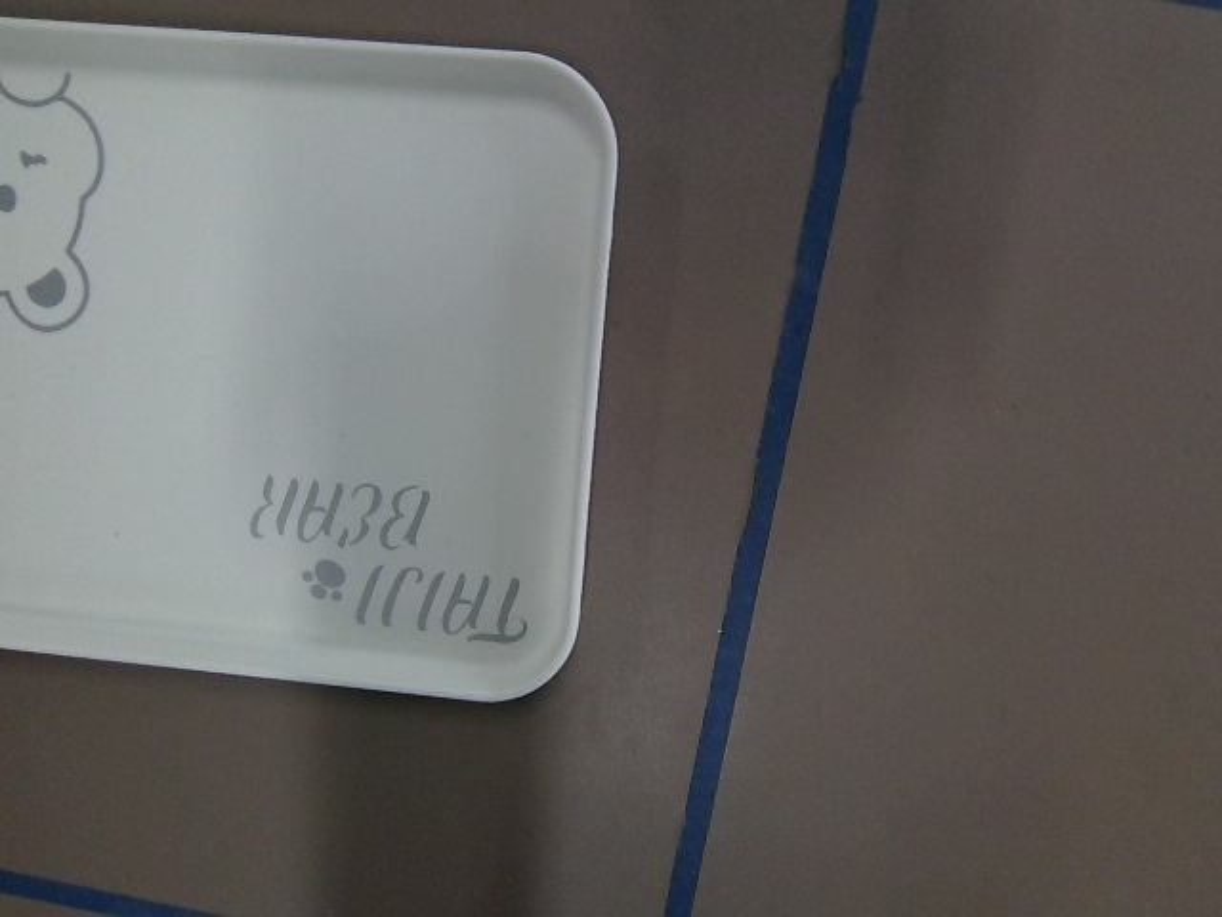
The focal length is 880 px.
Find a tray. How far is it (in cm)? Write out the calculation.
Pixel: (302, 266)
Edges: (270, 676), (311, 41)
Size in pixels = sqrt((311 - 270)^2 + (676 - 41)^2) = 636 px
True size: about 22.5 cm
Depth = focal length * true size / size in pixels = 880 * 22.5 / 636 = 31.1 cm
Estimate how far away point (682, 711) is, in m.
0.33
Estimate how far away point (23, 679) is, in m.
0.34
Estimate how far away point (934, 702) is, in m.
0.32
